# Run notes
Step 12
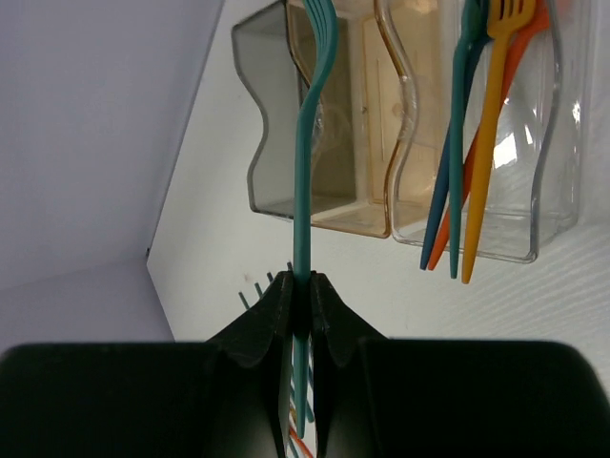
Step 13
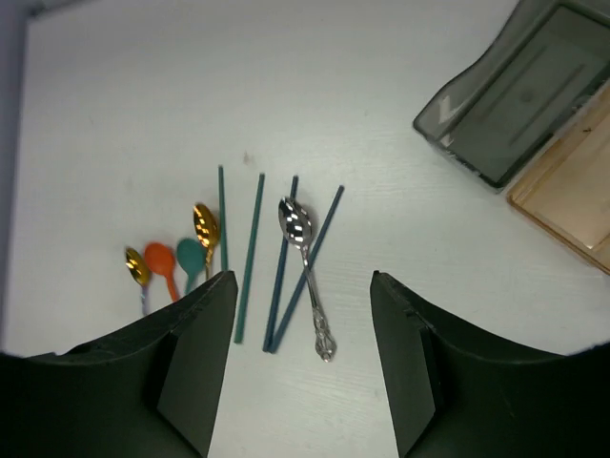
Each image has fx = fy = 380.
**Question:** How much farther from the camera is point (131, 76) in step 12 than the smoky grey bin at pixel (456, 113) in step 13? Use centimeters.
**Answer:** 16.3 centimetres

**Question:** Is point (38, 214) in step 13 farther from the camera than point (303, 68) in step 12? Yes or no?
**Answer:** yes

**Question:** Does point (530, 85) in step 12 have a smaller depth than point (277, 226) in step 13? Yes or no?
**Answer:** yes

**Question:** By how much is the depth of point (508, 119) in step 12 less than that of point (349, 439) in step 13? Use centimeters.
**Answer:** 13.2 centimetres

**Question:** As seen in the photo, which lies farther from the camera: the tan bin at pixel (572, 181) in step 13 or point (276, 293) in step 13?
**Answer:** point (276, 293) in step 13

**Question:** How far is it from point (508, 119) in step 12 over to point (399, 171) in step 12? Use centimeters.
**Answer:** 7.1 centimetres

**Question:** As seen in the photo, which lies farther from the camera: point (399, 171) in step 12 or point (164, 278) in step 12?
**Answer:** point (164, 278) in step 12

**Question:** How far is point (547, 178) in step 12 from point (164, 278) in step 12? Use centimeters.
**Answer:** 82.0 centimetres

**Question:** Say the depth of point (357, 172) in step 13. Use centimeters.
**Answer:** 36.2 centimetres

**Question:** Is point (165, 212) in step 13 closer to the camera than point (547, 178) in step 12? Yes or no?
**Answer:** no

